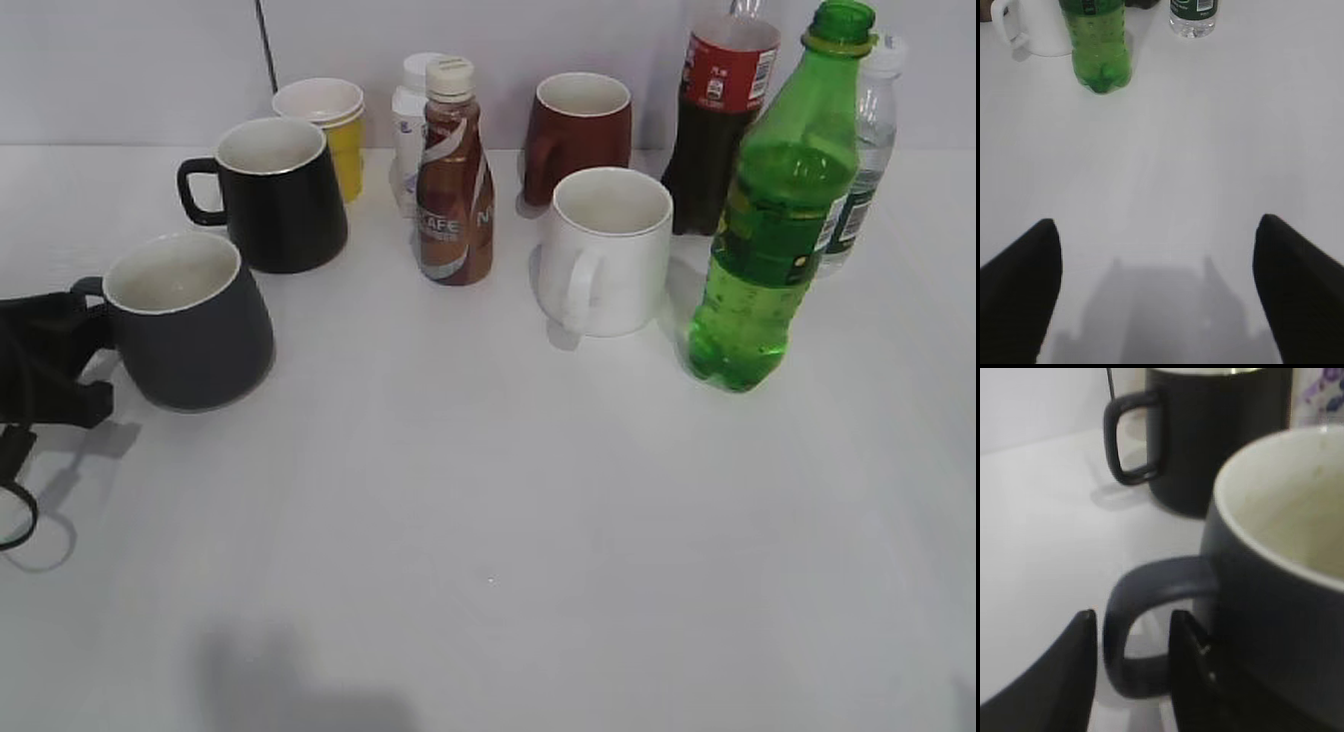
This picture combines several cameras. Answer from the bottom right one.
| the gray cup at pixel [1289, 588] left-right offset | 1.4 inches right |
